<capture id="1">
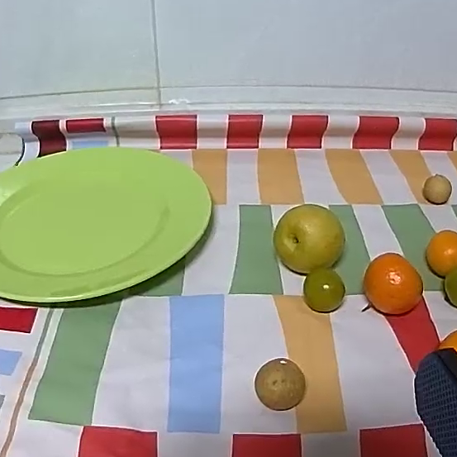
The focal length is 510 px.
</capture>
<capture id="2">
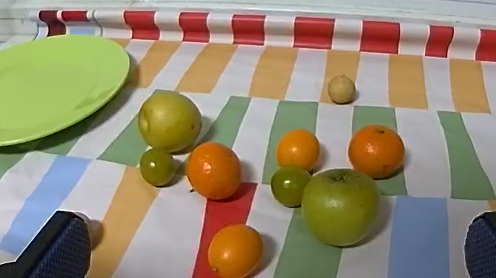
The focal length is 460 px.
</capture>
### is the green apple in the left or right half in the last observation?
Right

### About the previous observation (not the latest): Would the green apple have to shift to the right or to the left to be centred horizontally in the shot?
Left

